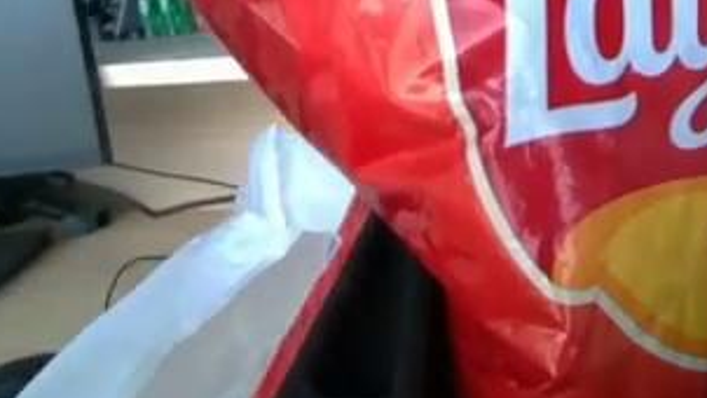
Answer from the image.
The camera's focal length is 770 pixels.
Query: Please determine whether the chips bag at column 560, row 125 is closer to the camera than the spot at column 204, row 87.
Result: Yes.
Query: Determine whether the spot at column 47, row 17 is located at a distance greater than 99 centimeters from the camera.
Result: No.
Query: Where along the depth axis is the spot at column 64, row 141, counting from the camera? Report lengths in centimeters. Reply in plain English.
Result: The range from the camera to the spot at column 64, row 141 is 62.4 centimeters.
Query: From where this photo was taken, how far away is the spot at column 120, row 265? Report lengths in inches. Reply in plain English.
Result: The z-distance from the camera to the spot at column 120, row 265 is 27.1 inches.
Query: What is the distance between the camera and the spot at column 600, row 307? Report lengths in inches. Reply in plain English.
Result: The z-distance from the camera to the spot at column 600, row 307 is 2.9 inches.
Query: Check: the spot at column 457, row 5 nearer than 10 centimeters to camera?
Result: Yes.
